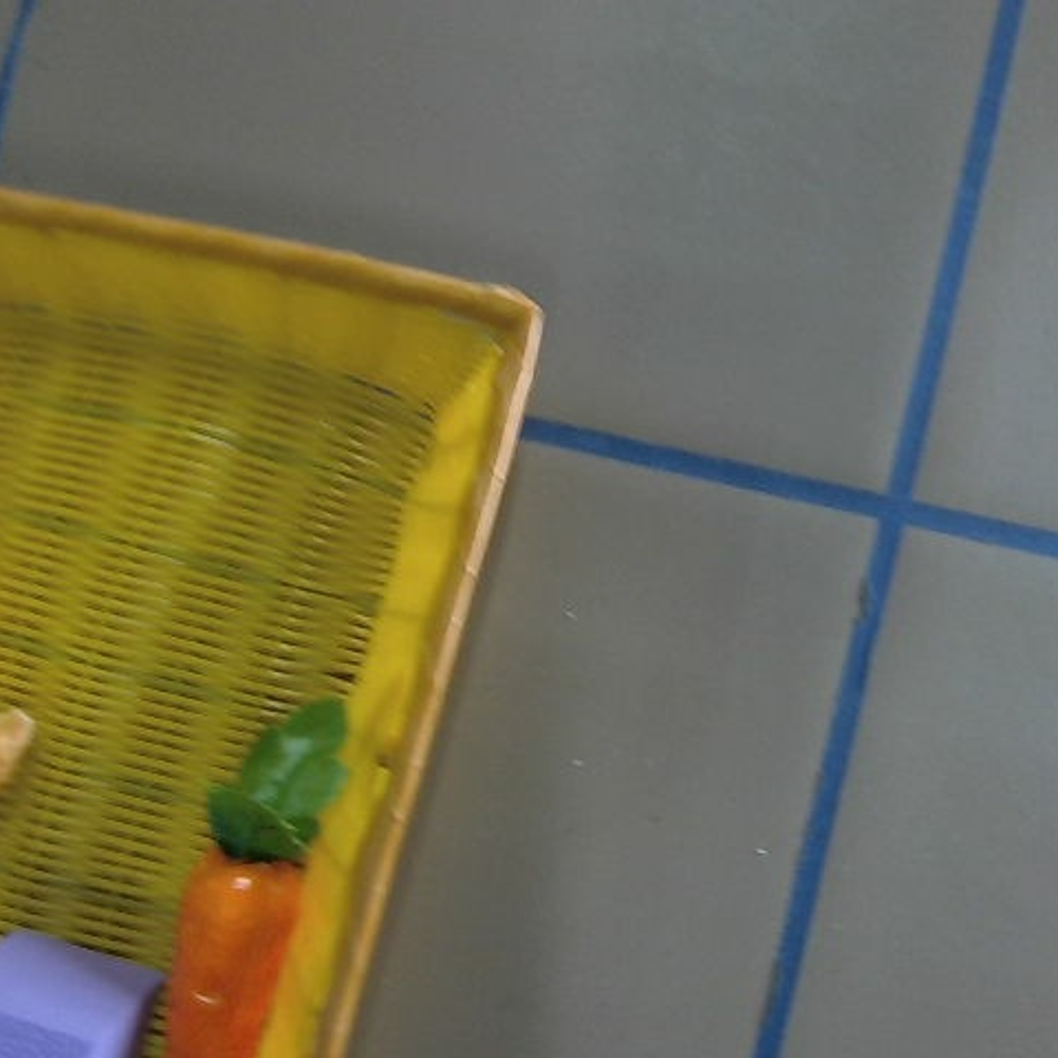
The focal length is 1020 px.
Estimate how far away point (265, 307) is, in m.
0.38
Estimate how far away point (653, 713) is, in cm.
39.6
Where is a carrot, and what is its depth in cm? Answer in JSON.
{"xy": [239, 913], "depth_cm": 35.3}
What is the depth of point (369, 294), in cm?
35.2
